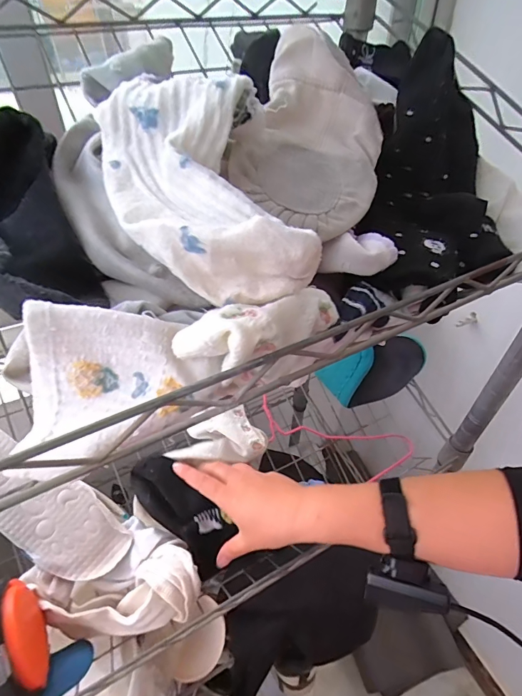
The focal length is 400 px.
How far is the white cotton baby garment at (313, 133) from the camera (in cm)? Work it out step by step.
Edges: (334, 42), (256, 205)
True size ≈ 12.3 cm
Apparent size = √((334 − 256)² + (205 − 42)²) = 181 px
Depth = focal length × true size ÷ apparent size = 400 × 12.3 ÷ 181 = 27.2 cm
